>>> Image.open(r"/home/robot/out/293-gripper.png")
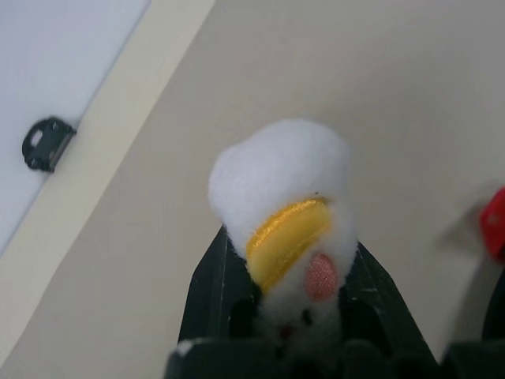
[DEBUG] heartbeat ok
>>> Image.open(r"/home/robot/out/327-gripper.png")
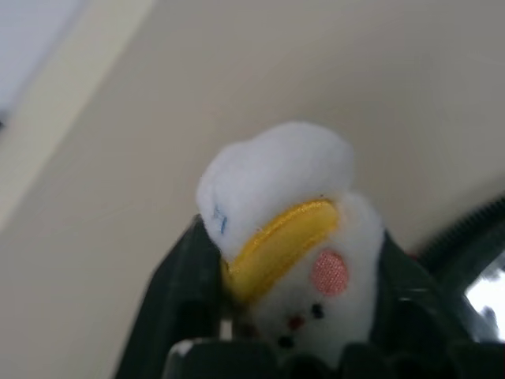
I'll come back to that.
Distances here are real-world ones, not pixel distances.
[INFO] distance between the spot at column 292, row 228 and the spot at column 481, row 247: 89 millimeters
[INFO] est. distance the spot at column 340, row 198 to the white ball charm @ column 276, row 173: 17 millimeters
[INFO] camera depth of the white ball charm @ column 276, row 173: 68 millimeters
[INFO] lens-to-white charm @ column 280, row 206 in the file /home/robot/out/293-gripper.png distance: 62 millimeters
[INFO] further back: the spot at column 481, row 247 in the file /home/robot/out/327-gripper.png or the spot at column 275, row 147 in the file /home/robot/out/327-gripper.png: The spot at column 481, row 247 in the file /home/robot/out/327-gripper.png
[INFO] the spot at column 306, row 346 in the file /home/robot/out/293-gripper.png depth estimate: 65 millimeters
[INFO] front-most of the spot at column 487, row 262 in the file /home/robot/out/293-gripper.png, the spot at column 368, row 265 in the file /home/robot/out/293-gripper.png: The spot at column 368, row 265 in the file /home/robot/out/293-gripper.png
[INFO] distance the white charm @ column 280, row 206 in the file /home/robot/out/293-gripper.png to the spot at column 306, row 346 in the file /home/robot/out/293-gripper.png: 30 millimeters
